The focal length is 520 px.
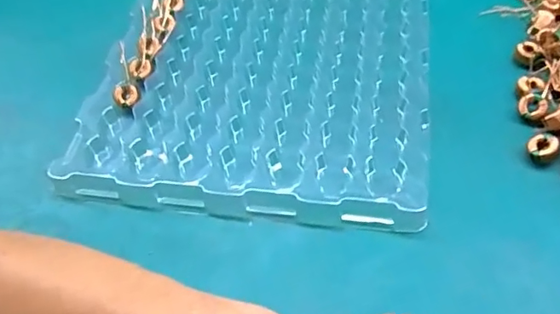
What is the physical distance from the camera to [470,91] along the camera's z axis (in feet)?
1.533

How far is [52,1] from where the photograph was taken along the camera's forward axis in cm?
64.1

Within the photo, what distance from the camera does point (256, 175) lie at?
1.296 feet

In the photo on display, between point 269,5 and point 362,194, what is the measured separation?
9.43 inches

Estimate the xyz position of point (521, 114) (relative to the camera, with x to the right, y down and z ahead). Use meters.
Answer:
(0.191, -0.034, 0.414)

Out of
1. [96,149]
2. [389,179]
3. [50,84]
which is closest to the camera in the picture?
[389,179]

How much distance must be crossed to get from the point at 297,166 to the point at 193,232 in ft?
0.306

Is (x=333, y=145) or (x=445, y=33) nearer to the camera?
(x=333, y=145)

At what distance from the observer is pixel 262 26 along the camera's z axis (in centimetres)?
50.0

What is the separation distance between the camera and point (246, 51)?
47.8cm

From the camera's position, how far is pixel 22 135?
0.464 metres

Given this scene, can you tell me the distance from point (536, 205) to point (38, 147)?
1.328 feet

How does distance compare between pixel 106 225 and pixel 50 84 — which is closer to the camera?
pixel 106 225

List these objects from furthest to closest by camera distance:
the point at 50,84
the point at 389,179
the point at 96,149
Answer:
the point at 50,84 → the point at 96,149 → the point at 389,179

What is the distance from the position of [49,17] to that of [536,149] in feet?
1.765

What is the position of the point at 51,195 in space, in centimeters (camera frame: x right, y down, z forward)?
(-18.3, 3.1, 41.4)

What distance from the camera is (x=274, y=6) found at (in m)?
0.524

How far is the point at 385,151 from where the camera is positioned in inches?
15.75

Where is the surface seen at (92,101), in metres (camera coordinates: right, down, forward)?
(-0.161, -0.048, 0.443)

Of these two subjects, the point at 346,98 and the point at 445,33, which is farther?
the point at 445,33

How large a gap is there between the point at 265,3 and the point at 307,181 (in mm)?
215

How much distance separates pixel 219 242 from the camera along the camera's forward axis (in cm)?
39.2

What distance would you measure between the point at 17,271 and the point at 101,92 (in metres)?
0.202
